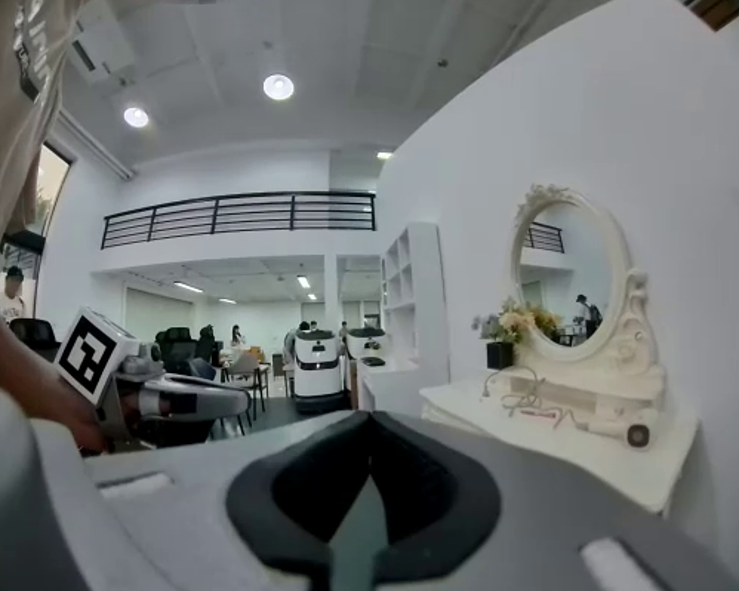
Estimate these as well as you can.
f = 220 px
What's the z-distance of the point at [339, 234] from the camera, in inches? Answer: 155.5
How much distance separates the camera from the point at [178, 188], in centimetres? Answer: 363.8
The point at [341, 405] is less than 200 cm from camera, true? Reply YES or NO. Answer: NO
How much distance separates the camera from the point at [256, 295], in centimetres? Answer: 531.6
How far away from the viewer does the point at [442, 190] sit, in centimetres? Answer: 170.1
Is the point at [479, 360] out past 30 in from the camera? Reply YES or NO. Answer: YES
